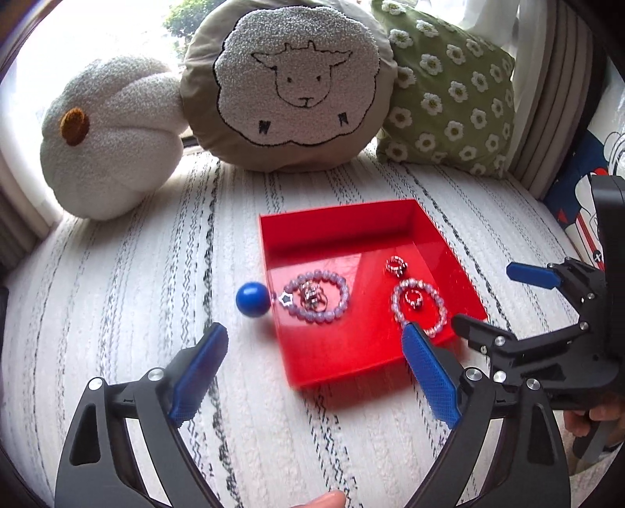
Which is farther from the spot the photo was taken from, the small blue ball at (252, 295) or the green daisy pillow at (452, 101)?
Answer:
the green daisy pillow
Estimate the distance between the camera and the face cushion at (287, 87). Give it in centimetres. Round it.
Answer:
27 cm
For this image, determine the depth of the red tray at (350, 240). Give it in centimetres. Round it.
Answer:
30 cm
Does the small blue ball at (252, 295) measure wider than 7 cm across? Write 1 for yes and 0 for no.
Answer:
0
